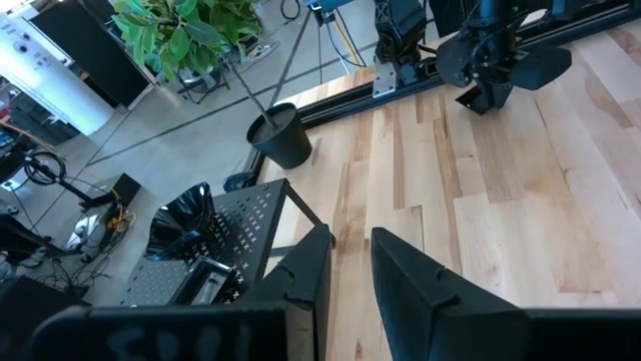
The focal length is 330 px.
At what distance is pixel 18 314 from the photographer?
1965 millimetres

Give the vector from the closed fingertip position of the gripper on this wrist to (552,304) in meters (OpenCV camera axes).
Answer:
(0.217, 0.101, 0.209)

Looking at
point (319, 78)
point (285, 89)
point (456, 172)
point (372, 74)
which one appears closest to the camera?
point (456, 172)

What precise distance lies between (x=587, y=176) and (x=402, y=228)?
22.8 cm

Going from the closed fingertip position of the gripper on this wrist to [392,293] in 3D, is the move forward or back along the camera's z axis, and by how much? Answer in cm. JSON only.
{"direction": "back", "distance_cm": 2.8}

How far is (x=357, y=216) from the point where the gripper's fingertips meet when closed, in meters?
0.41

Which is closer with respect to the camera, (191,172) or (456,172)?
(456,172)

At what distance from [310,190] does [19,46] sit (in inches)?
228.07

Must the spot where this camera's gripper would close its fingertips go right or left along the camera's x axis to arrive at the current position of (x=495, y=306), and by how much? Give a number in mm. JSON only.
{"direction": "right", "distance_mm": 21}

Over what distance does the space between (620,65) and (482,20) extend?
22.3 cm

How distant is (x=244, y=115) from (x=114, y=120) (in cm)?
343.6

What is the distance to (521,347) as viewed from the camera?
0.04m

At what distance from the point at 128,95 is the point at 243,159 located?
11.874 ft

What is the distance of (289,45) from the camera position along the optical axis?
3779mm

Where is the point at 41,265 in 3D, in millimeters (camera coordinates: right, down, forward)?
(-2588, 750, 2946)

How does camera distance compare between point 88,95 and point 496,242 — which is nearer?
point 496,242

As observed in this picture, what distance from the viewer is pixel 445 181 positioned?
0.48m

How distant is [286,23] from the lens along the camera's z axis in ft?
14.22

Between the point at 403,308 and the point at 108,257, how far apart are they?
3193 mm

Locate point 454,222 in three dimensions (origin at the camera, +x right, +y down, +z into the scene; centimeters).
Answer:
(17.3, 5.1, 42.7)

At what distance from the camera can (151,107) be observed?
4.89 metres

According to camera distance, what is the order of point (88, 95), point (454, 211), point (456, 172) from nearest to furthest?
1. point (454, 211)
2. point (456, 172)
3. point (88, 95)

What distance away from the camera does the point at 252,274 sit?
1.080 feet

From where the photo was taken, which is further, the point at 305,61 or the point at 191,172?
the point at 305,61

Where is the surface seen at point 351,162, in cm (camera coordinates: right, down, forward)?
(5.2, -3.8, 60.6)

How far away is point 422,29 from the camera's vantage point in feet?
1.92

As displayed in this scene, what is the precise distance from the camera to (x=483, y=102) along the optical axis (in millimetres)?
522
